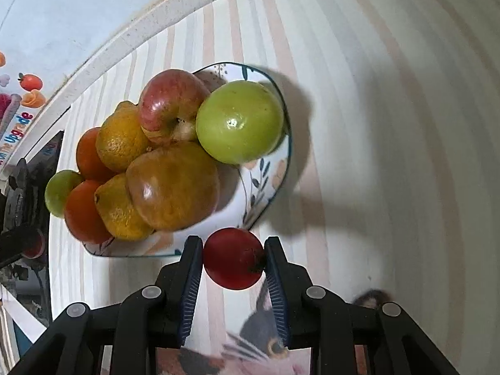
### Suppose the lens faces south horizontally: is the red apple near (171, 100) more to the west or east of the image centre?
east

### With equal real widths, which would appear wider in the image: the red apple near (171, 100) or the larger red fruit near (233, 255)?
the larger red fruit

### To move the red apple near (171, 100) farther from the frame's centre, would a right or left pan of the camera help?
right

